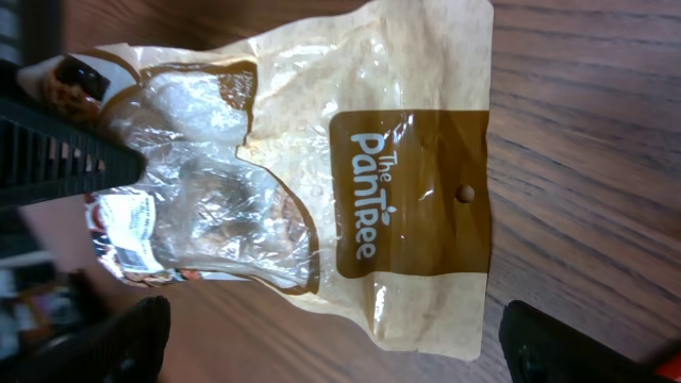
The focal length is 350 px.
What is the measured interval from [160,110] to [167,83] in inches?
0.51

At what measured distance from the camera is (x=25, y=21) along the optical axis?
37.5 centimetres

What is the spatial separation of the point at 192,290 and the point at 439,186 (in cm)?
24.9

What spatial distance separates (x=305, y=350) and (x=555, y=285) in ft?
0.50

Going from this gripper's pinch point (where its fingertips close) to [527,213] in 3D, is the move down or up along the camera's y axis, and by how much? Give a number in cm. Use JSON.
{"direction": "up", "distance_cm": 2.6}

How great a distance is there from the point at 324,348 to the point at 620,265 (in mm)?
159

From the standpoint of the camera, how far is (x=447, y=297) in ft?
0.51

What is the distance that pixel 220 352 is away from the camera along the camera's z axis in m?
0.29

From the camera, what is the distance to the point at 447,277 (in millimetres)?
154

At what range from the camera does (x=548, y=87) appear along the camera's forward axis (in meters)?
0.13

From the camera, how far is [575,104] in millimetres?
123

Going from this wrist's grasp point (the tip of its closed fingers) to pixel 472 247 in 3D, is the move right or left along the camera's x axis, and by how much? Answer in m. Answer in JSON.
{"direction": "right", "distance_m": 0.059}

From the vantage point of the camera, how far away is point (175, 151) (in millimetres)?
166

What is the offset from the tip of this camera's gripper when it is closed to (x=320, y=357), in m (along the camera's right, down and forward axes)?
(-0.010, 0.070, 0.121)

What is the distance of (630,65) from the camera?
11.3cm

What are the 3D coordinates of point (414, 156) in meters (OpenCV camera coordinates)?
(0.033, -0.014, 0.149)

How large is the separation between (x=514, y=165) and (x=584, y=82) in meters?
0.04

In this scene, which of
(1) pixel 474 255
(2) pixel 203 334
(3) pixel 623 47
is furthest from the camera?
(2) pixel 203 334

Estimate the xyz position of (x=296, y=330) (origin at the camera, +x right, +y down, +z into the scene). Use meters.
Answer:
(-0.027, 0.092, 0.226)

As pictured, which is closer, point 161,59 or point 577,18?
point 577,18

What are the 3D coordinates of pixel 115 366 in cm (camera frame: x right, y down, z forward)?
(-4.8, 3.8, 7.4)

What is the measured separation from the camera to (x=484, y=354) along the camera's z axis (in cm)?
15.3

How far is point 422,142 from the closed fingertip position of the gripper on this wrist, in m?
0.09

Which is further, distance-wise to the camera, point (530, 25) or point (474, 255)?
point (474, 255)

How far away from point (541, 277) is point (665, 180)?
52mm

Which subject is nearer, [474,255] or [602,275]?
[602,275]

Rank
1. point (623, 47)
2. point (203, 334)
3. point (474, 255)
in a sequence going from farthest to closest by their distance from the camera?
point (203, 334), point (474, 255), point (623, 47)
